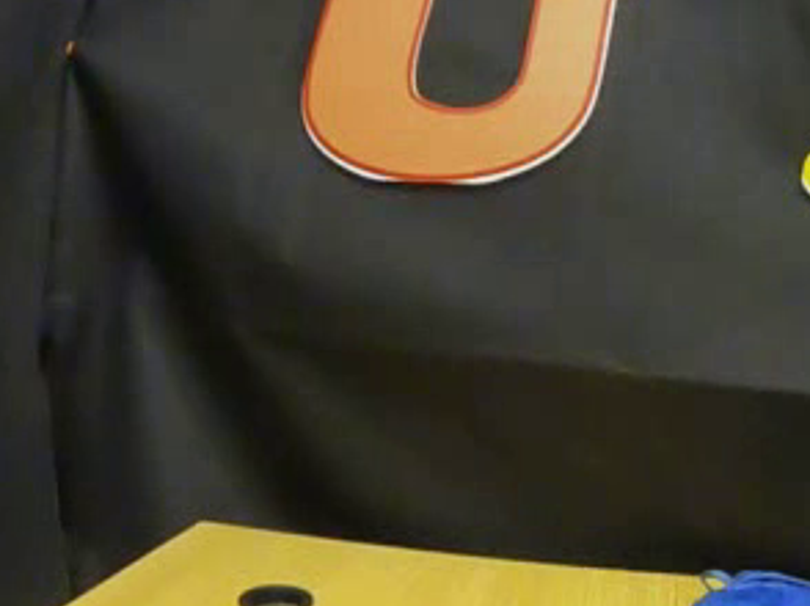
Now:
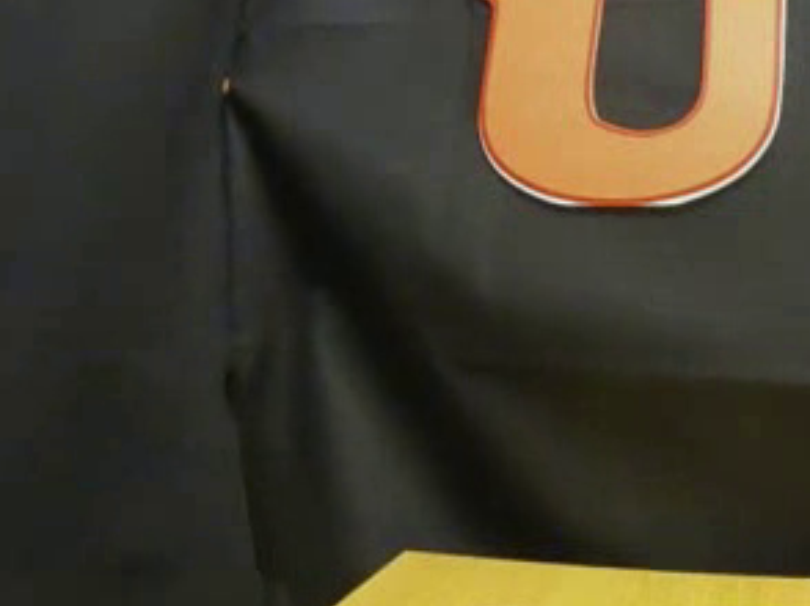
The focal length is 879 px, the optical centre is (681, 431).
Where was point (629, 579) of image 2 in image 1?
[413, 560]
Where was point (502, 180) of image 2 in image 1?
[318, 152]
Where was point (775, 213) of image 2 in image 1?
[586, 197]
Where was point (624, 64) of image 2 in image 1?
[450, 42]
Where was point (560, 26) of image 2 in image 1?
[393, 1]
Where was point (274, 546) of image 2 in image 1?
[78, 510]
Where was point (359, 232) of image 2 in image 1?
[178, 201]
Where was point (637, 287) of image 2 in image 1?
[438, 267]
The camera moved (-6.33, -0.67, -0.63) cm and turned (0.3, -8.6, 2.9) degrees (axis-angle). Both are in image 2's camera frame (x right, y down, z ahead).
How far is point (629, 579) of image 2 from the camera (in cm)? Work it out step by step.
Same point in image 1: (413, 560)
Lens distortion: too large to triangulate
Estimated depth ≈ 70.0 cm
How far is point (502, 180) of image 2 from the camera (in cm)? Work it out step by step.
Same point in image 1: (318, 152)
Lens distortion: too large to triangulate
Estimated depth ≈ 71.2 cm
